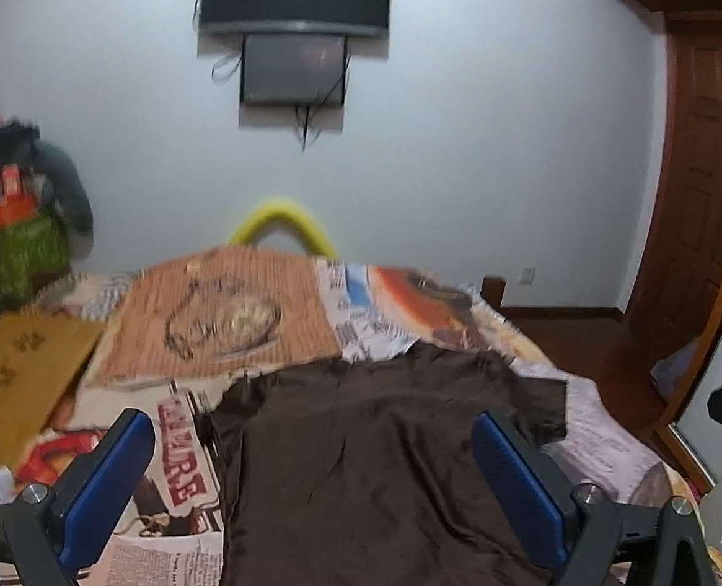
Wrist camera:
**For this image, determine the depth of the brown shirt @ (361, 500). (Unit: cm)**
31.0 cm

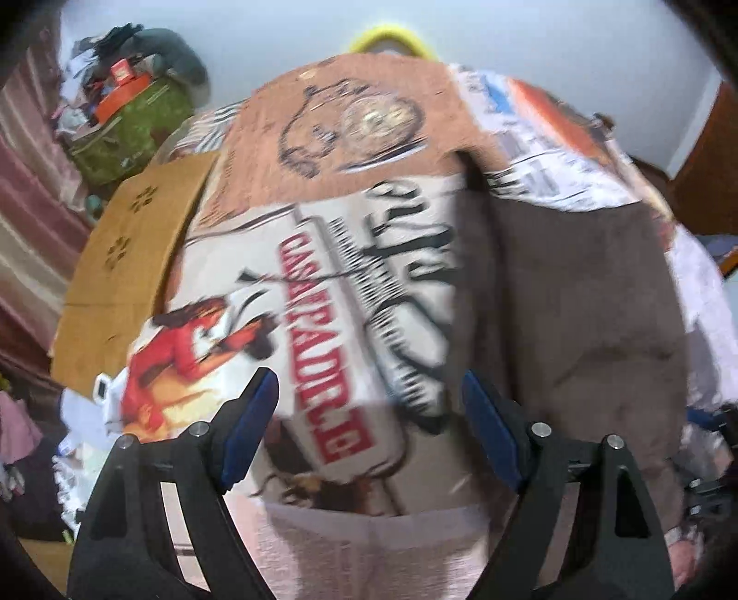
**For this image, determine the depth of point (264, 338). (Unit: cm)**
20.2 cm

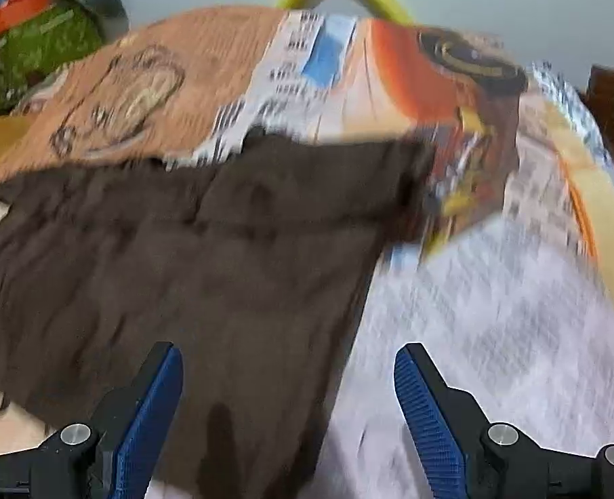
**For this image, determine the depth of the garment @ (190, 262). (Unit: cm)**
21.7 cm

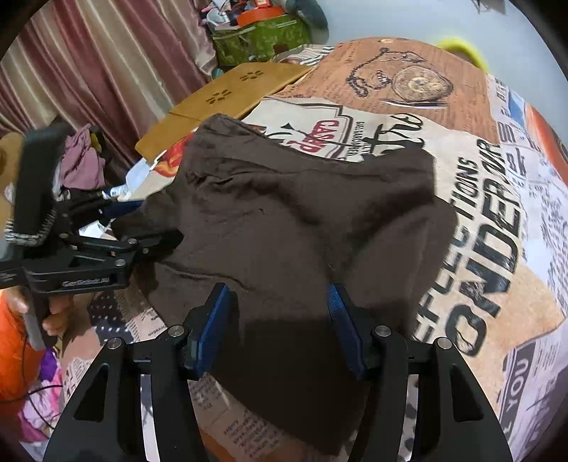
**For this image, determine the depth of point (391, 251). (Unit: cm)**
10.9 cm

